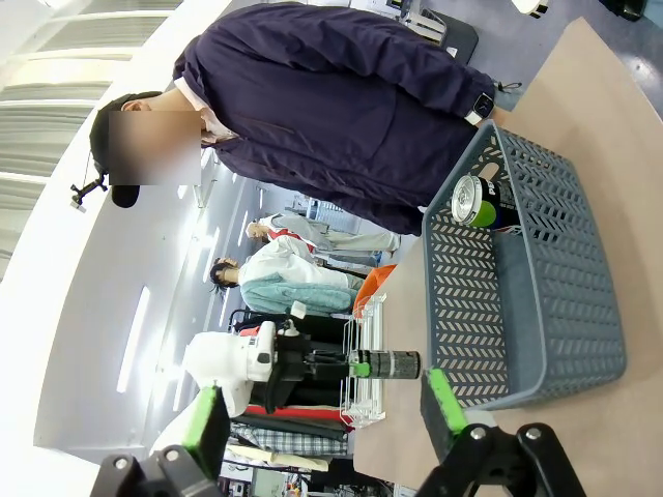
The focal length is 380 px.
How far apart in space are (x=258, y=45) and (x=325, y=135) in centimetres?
22.7

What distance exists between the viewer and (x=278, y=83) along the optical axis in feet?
2.247

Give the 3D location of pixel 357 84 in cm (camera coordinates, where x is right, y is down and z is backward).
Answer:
(6.3, -34.5, -68.5)

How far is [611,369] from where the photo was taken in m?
0.307

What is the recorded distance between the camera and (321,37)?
0.598 metres

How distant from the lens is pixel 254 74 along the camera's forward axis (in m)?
0.673

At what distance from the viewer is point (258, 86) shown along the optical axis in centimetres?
69.3

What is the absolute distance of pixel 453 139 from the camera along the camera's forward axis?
723 millimetres

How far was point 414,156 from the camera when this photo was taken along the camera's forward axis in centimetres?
74.7

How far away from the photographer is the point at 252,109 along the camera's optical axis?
725 millimetres

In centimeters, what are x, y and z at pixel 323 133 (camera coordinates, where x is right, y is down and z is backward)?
(-0.5, -25.7, -73.4)

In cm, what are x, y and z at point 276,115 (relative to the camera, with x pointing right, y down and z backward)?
(-10.1, -29.4, -72.5)

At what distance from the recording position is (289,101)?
707 millimetres

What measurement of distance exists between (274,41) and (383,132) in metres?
0.277
